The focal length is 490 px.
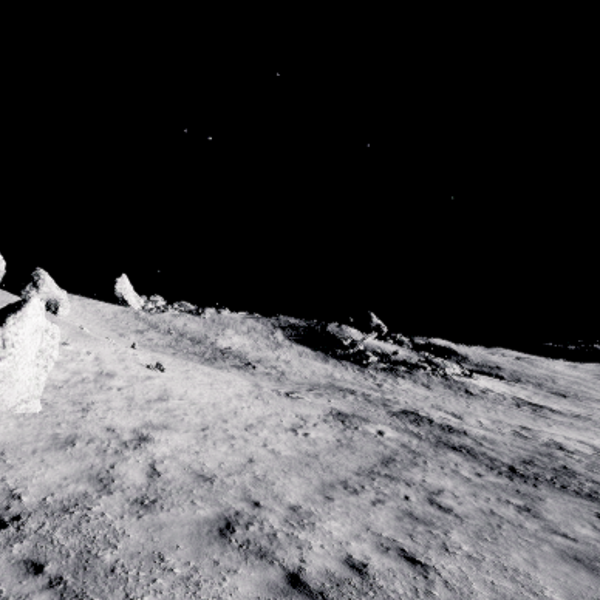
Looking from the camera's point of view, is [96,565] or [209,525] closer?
[96,565]

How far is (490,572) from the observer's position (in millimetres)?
7978

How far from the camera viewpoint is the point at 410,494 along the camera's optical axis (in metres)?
11.6

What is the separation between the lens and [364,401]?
26.9 m

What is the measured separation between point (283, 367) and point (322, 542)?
2943 centimetres

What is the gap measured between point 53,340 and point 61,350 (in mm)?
5808

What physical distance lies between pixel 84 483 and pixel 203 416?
6200mm

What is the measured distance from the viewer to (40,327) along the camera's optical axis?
416 inches

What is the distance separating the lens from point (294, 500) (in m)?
9.67

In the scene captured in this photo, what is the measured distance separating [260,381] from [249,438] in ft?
43.4

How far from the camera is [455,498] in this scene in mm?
11932

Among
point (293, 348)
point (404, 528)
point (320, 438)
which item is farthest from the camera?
point (293, 348)

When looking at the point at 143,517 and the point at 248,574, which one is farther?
the point at 143,517

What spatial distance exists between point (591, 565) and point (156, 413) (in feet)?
31.4

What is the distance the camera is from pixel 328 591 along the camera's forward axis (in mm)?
6436

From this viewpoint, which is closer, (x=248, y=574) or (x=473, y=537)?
(x=248, y=574)

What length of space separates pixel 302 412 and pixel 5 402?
11.0m

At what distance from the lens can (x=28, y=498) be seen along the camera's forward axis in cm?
733

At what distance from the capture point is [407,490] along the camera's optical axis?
1183 centimetres

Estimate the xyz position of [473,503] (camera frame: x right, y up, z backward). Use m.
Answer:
(3.60, -4.27, -11.80)

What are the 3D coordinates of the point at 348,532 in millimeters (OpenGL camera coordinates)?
(692, -3653, -8568)

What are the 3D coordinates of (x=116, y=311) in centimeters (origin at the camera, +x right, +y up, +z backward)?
(-1712, -114, -4455)

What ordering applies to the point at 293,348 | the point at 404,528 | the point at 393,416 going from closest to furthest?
the point at 404,528
the point at 393,416
the point at 293,348
